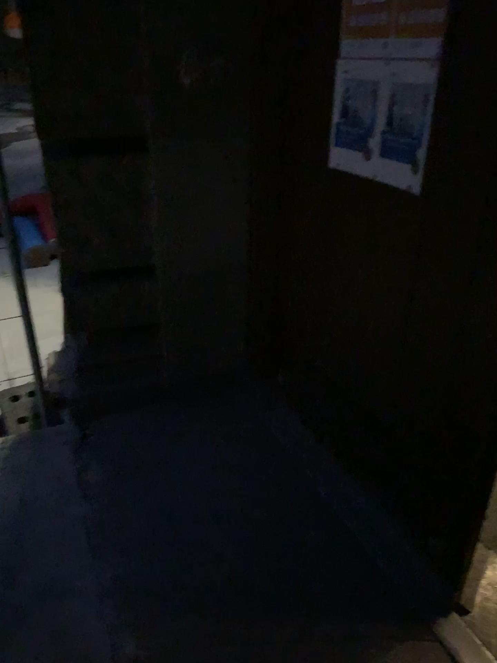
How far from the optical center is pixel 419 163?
137cm

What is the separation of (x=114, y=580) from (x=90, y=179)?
4.58 ft

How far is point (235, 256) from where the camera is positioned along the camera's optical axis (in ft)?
7.60

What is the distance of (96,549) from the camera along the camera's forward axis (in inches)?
70.0

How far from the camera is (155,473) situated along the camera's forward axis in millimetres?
2094

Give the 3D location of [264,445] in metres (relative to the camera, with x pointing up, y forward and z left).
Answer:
(-0.49, 2.24, -0.07)

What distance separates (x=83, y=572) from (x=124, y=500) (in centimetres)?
31

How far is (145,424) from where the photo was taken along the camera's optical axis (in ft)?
7.79

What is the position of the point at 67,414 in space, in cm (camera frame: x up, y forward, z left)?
(-40, 242, 79)

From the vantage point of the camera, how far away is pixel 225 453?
2205 millimetres

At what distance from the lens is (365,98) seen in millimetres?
1557

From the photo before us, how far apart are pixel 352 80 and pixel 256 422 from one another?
4.61 feet

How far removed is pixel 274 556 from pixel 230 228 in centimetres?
125

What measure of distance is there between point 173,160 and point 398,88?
36.6 inches

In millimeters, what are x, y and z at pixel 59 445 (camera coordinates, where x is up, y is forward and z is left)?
(-497, 2256, 771)

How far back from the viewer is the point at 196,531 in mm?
1839

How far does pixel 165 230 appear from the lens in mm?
2186

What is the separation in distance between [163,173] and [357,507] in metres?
1.40
